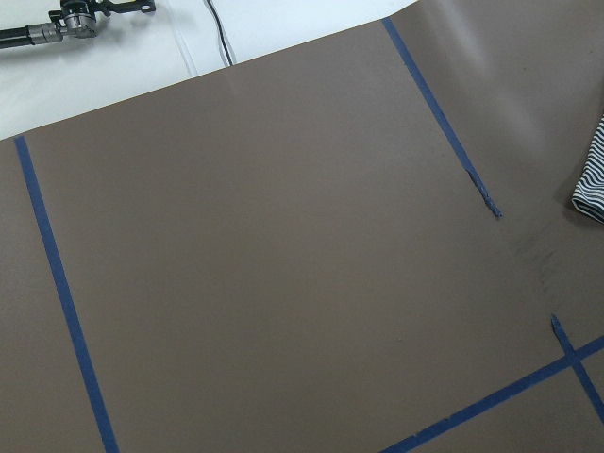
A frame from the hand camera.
The spot at (128, 347) lies at roughly 37.9 cm from the camera.
The scene depth at the spot at (480, 382) is 39.3 cm.
The distance separating the spot at (61, 194) and the spot at (480, 382) is roughly 42.1 cm.
Behind the spot at (356, 411), at a greater camera distance, sits the spot at (563, 112), by 9.8 cm.
The estimated depth of the spot at (61, 194) from the camera is 41.1 cm.
Judging by eye, the spot at (562, 140) is 46.8 cm from the camera.
Judging by eye, the spot at (542, 258) is 43.0 cm from the camera.
The segment joining the spot at (542, 258) and the spot at (563, 112) has a length of 17.0 cm.
